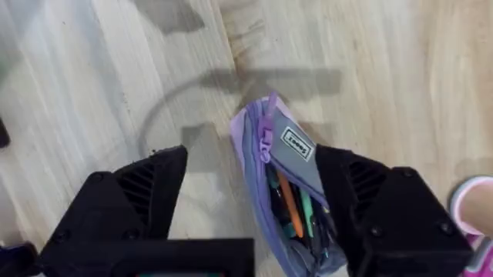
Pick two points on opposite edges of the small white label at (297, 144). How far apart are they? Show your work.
Actual size ≈ 3.9 cm
Endpoints: (283, 132), (310, 154)
Size in the image = √((310 - 283)² + (154 - 132)²) = 35 px
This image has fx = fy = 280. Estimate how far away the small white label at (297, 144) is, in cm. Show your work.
Distance from the camera = focal length · actual size / size in the image = 280 · 3.9 / 35 = 31.2 cm
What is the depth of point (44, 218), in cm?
36.4
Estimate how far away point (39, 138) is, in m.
0.34
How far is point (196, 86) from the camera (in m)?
0.34
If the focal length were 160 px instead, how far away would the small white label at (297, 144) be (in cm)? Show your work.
Distance from the camera = focal length · actual size / size in the image = 160 · 3.9 / 35 = 17.8 cm
